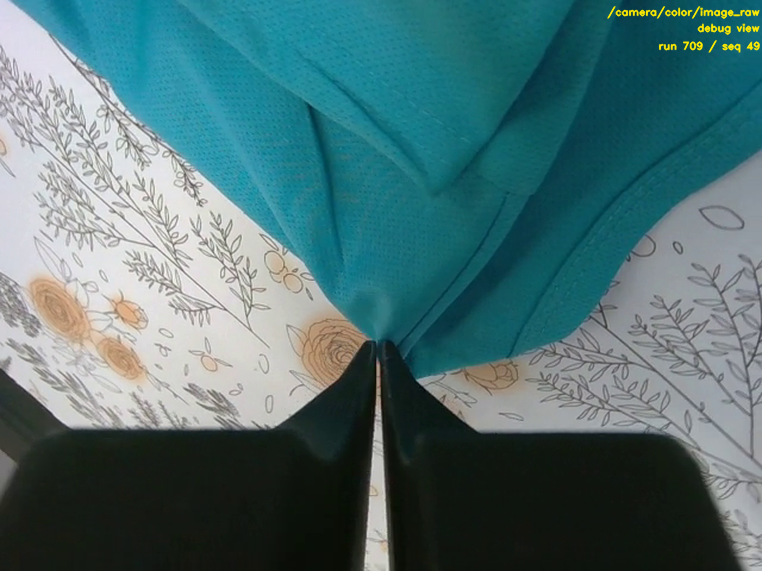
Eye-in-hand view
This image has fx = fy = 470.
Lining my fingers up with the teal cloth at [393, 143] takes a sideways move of 0.4 centimeters right.
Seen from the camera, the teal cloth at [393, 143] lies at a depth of 11.5 centimeters.
